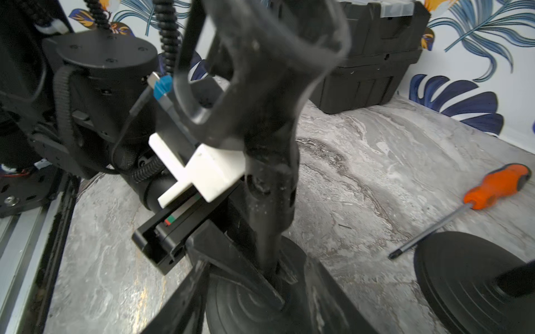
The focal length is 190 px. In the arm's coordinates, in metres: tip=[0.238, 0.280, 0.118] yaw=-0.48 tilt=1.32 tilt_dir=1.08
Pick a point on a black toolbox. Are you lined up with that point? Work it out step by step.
Black toolbox: at (361, 84)
Going straight down, the gripper lands at: (258, 303)
Error right in the image ≈ 0.211 m
Error up in the image ≈ 0.360 m
Image right, in the arm's axes = (cos(yaw), sin(yaw)) = (cos(-0.48), sin(-0.48)) = (0.887, -0.462)
Image up, in the arm's axes = (-sin(yaw), cos(yaw)) = (0.462, 0.887)
Move = error right × image right + error up × image up = 0.211 × (0.887, -0.462) + 0.360 × (0.462, 0.887) = (0.353, 0.222) m
Target = tip + move = (0.238, 0.280) + (0.353, 0.222) = (0.591, 0.502) m
Distance to move = √(0.353² + 0.222²) = 0.417 m
Lined up (within 0.02 m)? 0.417 ≥ 0.02, so no
